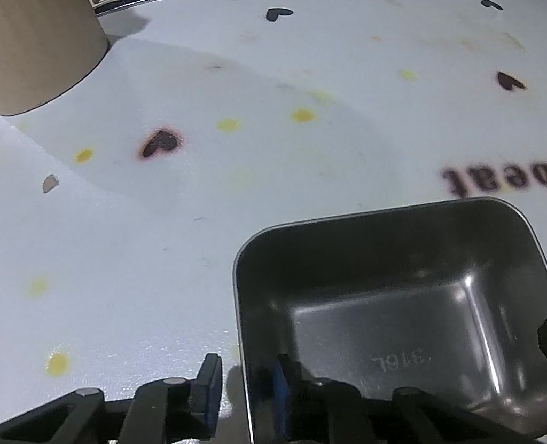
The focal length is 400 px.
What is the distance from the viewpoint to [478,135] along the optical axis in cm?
25.2

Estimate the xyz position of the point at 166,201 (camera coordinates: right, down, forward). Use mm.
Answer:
(-66, -14, 243)

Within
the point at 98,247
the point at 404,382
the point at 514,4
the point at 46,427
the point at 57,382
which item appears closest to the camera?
the point at 46,427

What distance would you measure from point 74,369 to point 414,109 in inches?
10.98

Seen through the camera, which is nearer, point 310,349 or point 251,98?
point 310,349

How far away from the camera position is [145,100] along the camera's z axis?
0.304m

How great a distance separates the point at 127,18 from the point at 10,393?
16.11 inches

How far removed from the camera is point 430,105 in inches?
10.66

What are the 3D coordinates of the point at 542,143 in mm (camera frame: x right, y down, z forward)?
(201, -65, 246)

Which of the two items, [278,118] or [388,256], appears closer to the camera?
[388,256]

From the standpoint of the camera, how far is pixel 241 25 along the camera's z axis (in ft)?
1.165

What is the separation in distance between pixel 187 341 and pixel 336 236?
9.1 centimetres

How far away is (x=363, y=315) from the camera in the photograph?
183 millimetres

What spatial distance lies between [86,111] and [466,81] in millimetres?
319

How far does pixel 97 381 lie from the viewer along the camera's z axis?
183mm

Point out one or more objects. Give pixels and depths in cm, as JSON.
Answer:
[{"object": "beige canister", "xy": [18, 32], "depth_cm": 26.4}, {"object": "square steel bowl", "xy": [397, 309], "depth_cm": 18.2}, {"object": "round white table", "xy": [141, 229], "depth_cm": 23.3}]

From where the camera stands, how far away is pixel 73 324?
20.2 centimetres

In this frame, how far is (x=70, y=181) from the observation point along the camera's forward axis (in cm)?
26.5
